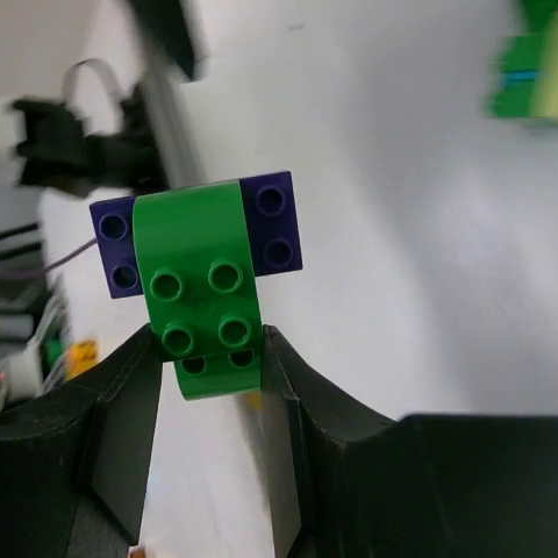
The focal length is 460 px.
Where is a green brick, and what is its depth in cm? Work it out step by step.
Location: (191, 243)
Edge pixels: (182, 190), (210, 356)
Span in the image = √((210 − 182)² + (356 − 190)²) = 168 px
True span ≈ 4.9 cm
Distance = focal length × true span ÷ span in the image = 460 × 4.9 ÷ 168 = 13.4 cm
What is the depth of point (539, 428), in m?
0.033
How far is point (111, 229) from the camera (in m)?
0.142
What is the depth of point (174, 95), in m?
0.485
